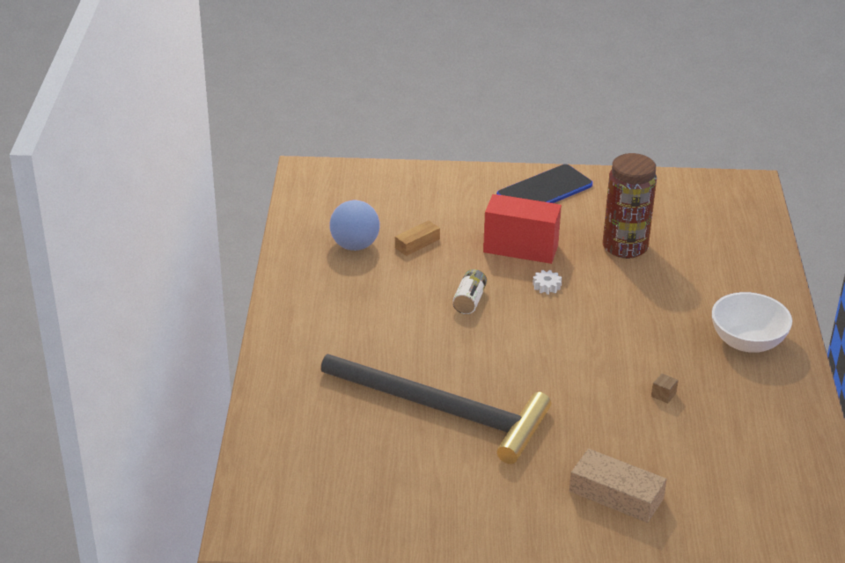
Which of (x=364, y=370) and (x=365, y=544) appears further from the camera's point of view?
(x=364, y=370)

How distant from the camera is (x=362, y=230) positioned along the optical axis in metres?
2.175

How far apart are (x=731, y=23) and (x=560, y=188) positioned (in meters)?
2.332

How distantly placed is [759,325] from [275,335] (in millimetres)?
645

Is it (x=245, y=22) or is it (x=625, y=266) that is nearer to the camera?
(x=625, y=266)

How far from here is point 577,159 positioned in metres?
3.890

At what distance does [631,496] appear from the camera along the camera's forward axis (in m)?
1.787

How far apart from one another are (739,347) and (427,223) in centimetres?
49.0

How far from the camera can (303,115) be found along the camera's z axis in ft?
13.269

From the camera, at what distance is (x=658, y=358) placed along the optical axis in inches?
80.13

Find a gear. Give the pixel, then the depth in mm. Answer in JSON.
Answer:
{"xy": [547, 281], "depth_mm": 2144}

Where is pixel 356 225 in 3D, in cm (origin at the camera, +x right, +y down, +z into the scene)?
(-9.2, -7.8, 217.2)

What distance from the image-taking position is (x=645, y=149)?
3934 millimetres

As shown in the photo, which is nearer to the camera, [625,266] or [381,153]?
[625,266]

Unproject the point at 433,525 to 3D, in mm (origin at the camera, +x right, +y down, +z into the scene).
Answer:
(13, 281, 1790)

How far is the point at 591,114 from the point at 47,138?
2.738 metres

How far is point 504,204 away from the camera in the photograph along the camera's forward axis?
2.192m

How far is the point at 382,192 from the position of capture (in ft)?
7.677

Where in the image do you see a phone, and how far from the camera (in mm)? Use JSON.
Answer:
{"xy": [549, 185], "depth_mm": 2346}
